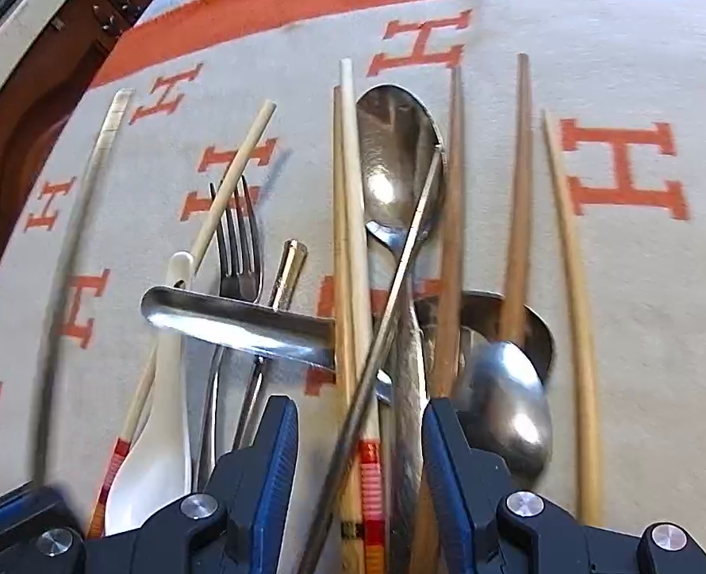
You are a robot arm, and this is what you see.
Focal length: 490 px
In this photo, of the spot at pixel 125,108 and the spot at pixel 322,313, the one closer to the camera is the spot at pixel 322,313.
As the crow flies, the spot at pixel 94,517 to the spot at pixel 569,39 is 30 centimeters.
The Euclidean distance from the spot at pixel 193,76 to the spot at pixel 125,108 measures 6 centimeters.
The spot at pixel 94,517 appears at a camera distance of 17 centimeters.
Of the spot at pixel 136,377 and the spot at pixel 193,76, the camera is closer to the spot at pixel 136,377.
